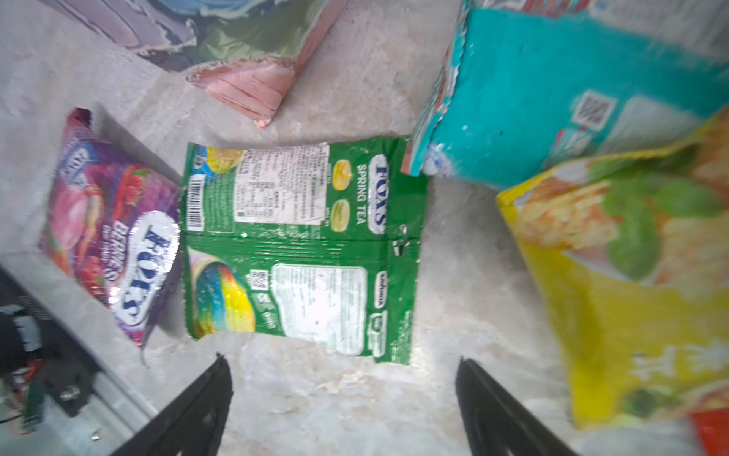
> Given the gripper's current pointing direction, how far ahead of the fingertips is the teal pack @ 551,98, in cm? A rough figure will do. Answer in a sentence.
The axial distance from the jaws to the teal pack @ 551,98 is 6 cm.
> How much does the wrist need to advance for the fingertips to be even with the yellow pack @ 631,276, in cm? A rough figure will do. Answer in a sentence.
Measured along the approach axis, the fingertips are short of the yellow pack @ 631,276 by 1 cm.
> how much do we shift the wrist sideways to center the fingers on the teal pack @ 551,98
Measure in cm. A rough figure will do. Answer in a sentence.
Centering the tool tip on the teal pack @ 551,98 calls for a sideways translation of 9 cm to the right.
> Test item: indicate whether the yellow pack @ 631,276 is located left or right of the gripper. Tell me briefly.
The yellow pack @ 631,276 lies to the gripper's right.
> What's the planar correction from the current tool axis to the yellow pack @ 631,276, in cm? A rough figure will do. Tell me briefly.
It's 10 cm to the right and 3 cm up.
